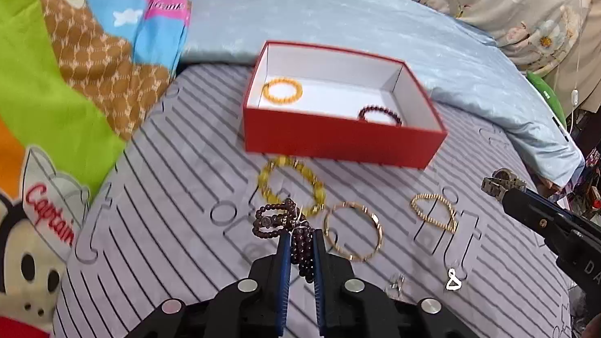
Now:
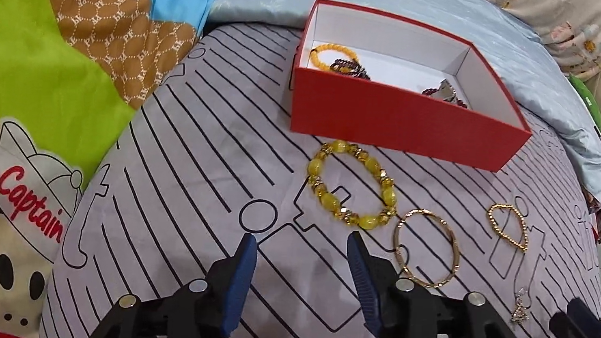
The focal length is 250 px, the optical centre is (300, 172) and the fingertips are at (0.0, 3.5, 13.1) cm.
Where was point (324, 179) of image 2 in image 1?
[270, 185]
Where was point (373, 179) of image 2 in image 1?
[308, 182]
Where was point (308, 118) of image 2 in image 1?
[258, 142]
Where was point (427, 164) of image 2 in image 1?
[354, 168]
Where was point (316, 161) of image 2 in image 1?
[264, 173]
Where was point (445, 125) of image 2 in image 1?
[369, 138]
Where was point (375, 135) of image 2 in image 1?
[311, 150]
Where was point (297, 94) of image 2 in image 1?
[248, 126]
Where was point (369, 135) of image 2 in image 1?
[307, 150]
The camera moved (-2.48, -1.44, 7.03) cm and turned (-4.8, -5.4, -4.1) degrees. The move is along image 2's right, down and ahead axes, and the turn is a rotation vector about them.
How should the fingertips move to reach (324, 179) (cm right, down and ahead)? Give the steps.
Match in image 1: (270, 185)
Lens distortion: small
Corrected for the turn = (270, 185) rotated by (4.8, 5.4, 4.1) degrees = (294, 163)
Parallax in x = 294 - 324 = -30 px
Pixels from centre = 294 - 300 = -6 px
Depth = (focal length · move right - pixels from centre · move ahead) / parallax = (250 · (-2.48) - (-6) · 7.03) / (-30) = (-620 - (-42.18)) / (-30) = -577.82 / (-30) = 19.3 cm
Right of the camera = (x - centre x) · depth / focal length = (324 - 300) · 19.3 / 250 = 1.9 cm
Down from the camera = (y - centre y) · depth / focal length = (179 - 172) · 19.3 / 250 = 0.5 cm
Offset = (right, down, depth) - fingertips = (1.9, 0.5, 19.3) - (0.0, 3.5, 13.1) = (1.9, -3.0, 6.2) cm
Is that point where the fingertips would close? no
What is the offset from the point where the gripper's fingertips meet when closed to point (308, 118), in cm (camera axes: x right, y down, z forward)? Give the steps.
Match in image 1: (258, 142)
Lens distortion: too large to triangulate
Depth ≈ 19.6 cm
Right of the camera = (x - centre x) · depth / focal length = (308 - 300) · 19.6 / 250 = 0.6 cm
Down from the camera = (y - centre y) · depth / focal length = (118 - 172) · 19.6 / 250 = -4.2 cm
Offset = (right, down, depth) - fingertips = (0.6, -4.2, 19.6) - (0.0, 3.5, 13.1) = (0.6, -7.7, 6.5) cm
Is that point where the fingertips would close? no
